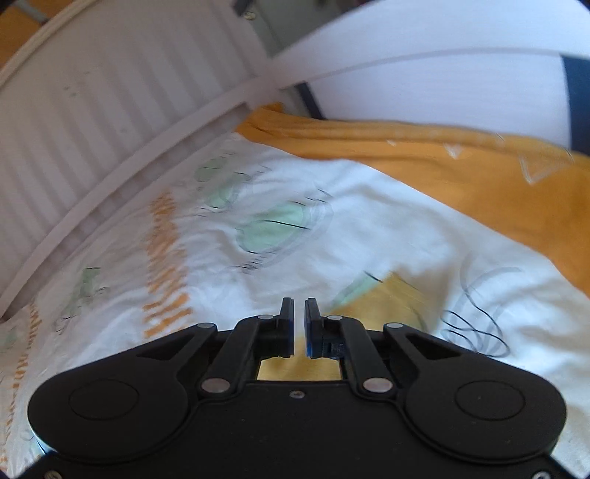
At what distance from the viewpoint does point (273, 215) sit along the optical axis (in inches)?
17.79

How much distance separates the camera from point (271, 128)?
773 mm

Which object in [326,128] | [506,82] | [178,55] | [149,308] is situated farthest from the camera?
[178,55]

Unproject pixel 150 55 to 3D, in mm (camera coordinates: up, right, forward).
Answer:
(711, -565, 757)

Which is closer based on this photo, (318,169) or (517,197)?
(517,197)

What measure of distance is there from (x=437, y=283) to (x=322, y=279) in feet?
0.407

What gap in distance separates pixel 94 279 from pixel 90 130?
57.6cm

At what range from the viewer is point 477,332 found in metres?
0.165

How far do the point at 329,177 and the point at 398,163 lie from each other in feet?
0.396

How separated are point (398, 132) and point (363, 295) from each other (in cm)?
29.2

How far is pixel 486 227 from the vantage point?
21.3cm

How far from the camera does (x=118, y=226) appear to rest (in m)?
0.886

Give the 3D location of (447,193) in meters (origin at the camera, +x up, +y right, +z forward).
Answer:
(0.052, 0.161, 0.263)

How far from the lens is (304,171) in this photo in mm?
486

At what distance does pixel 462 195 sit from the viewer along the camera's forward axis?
0.247 m

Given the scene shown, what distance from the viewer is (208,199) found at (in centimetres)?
65.2

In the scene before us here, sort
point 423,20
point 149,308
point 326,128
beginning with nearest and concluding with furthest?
1. point 423,20
2. point 149,308
3. point 326,128

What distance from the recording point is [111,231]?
0.880 m

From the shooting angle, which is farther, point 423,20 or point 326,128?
point 326,128

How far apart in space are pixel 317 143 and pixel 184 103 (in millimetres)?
692

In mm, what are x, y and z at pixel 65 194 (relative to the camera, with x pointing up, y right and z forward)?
(193, -960, 818)

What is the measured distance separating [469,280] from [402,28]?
374 mm

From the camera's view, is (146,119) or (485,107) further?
(146,119)
